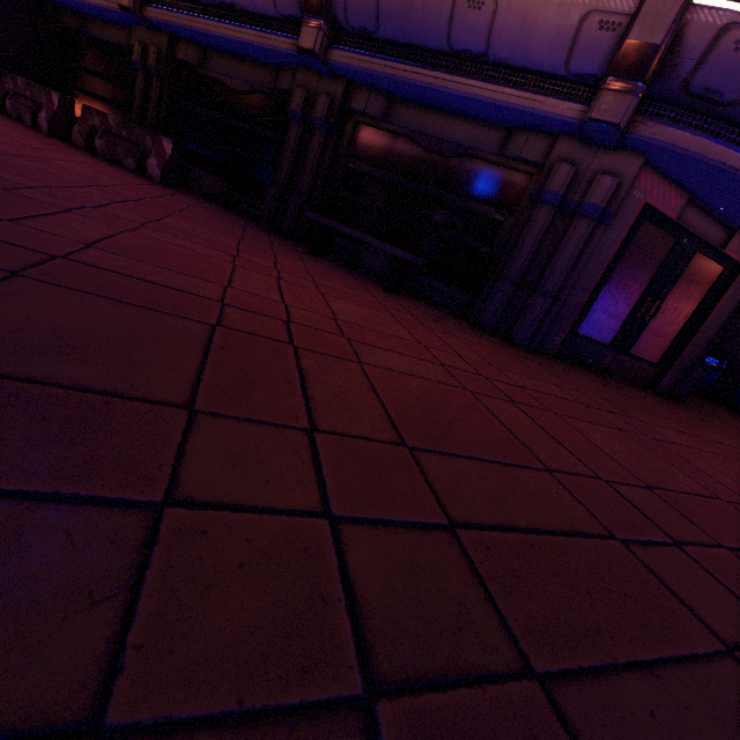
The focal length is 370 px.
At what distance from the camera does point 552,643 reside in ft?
3.22

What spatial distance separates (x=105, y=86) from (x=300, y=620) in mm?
14462

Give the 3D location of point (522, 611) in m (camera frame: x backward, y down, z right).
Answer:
(-1.04, 0.68, 0.43)

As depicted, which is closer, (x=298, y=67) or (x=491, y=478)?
(x=491, y=478)

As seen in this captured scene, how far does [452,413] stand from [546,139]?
17.7 ft

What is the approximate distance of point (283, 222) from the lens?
24.7 ft

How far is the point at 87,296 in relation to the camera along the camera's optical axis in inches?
70.3

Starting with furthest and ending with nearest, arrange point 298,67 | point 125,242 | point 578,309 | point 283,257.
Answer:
point 298,67
point 578,309
point 283,257
point 125,242

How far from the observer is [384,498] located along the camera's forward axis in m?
1.26

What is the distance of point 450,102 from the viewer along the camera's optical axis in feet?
19.0

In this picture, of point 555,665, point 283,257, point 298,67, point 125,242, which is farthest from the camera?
point 298,67

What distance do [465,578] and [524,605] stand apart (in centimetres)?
18

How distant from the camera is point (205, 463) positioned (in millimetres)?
1096

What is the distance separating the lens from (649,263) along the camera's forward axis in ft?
19.9

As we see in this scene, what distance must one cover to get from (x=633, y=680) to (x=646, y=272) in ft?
22.6

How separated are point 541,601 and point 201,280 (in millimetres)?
2734

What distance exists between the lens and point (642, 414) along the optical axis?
14.9ft

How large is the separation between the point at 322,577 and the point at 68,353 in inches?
47.1

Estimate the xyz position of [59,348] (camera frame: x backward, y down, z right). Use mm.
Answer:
(-1331, -77, -1117)

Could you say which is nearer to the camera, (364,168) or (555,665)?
(555,665)

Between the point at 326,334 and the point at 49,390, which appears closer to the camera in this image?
the point at 49,390

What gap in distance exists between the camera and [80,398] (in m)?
1.14

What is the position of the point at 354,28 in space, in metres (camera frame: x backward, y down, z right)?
(-5.91, -5.45, -0.25)
